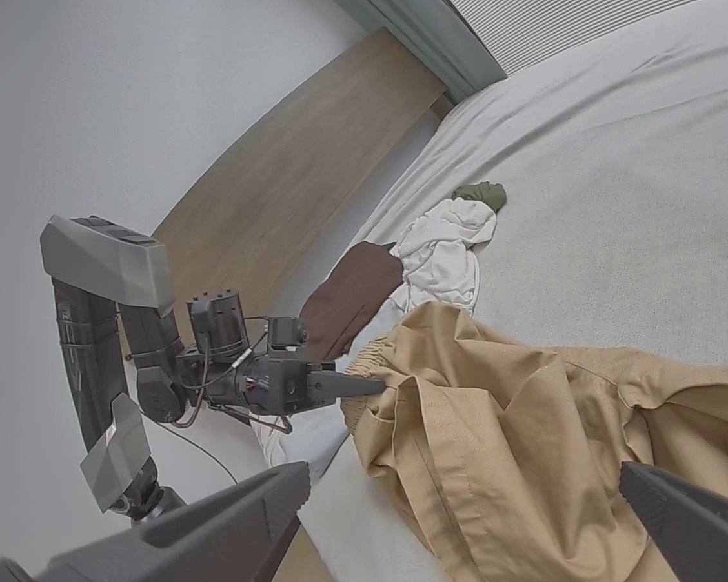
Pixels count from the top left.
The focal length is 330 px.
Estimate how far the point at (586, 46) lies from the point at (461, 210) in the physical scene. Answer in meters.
0.792 meters.

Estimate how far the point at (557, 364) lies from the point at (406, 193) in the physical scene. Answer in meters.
0.869 meters.

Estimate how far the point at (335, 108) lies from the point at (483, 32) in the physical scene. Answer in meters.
0.660 meters.

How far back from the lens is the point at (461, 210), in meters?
0.545 meters.

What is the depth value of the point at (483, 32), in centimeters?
106.2 centimeters.

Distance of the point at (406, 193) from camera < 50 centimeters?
No.

